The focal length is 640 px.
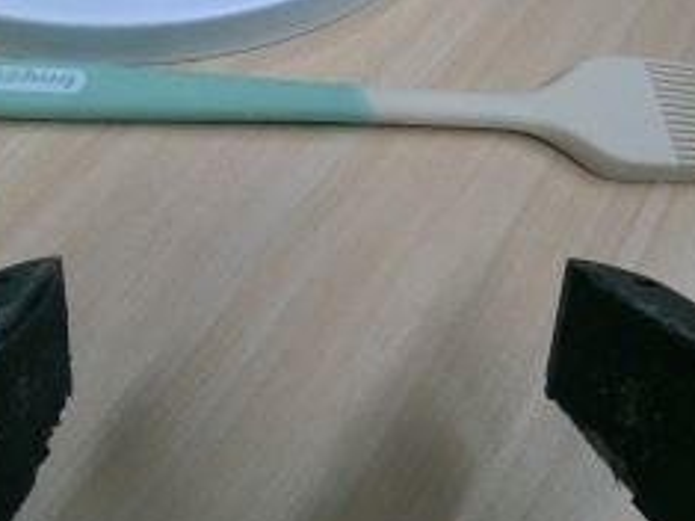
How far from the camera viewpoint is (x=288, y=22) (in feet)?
0.510

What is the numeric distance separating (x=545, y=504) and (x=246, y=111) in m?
0.099

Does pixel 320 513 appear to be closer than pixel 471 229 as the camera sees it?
Yes

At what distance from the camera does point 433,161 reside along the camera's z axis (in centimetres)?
15.0

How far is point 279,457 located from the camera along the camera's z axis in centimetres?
11.7

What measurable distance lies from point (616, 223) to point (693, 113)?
3.3 cm

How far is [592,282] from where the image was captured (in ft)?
0.281

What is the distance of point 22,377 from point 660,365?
2.92 inches

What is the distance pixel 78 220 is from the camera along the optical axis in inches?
5.10

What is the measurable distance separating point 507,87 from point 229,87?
0.069 meters

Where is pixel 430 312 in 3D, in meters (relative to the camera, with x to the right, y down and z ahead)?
(0.016, 0.010, 0.134)

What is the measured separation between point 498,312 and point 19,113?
112 millimetres

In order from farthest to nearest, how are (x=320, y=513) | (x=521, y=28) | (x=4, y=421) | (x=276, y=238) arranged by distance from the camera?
1. (x=521, y=28)
2. (x=276, y=238)
3. (x=320, y=513)
4. (x=4, y=421)

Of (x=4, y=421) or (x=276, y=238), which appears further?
(x=276, y=238)

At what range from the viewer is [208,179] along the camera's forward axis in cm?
13.9

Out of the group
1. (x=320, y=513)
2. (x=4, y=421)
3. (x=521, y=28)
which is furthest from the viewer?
(x=521, y=28)

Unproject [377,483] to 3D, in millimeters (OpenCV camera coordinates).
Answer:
(5, 40, 118)

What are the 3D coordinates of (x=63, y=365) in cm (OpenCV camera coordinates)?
(-3.9, 1.5, 8.4)

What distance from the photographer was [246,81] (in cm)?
14.4

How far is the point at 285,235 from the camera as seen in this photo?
0.446ft

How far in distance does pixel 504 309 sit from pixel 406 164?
0.039 meters

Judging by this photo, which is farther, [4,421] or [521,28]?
[521,28]

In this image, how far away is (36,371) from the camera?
75 mm
